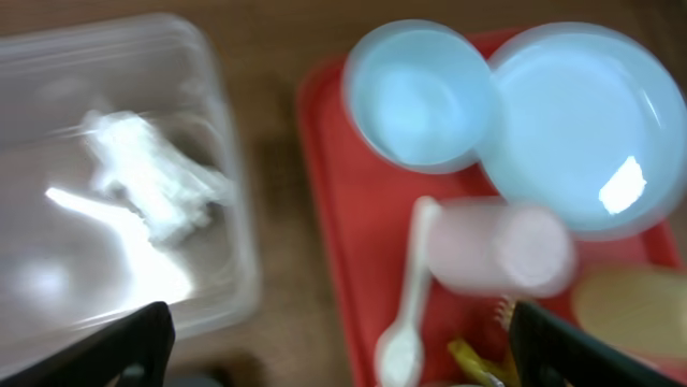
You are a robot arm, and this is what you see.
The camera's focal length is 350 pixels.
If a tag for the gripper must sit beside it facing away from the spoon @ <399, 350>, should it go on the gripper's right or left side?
Left
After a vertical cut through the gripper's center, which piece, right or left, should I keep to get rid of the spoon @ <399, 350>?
Left
